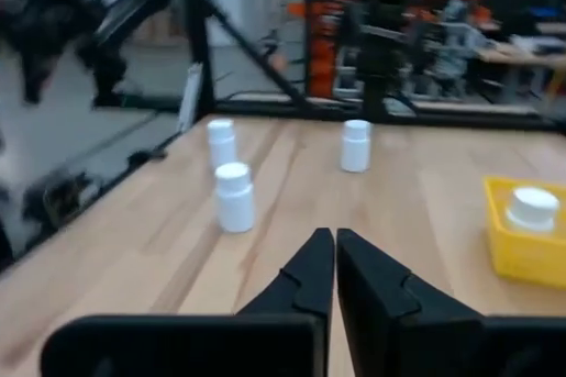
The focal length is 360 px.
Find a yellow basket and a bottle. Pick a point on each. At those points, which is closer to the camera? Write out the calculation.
Yellow basket: at (555, 259), depth ≈ 31.2 cm
Bottle: at (357, 128), depth ≈ 51.1 cm
Depths: 31.2 < 51.1
Closer to the camera: yellow basket
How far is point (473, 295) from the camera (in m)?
0.317
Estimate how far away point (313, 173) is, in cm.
53.5
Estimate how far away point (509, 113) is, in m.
0.744
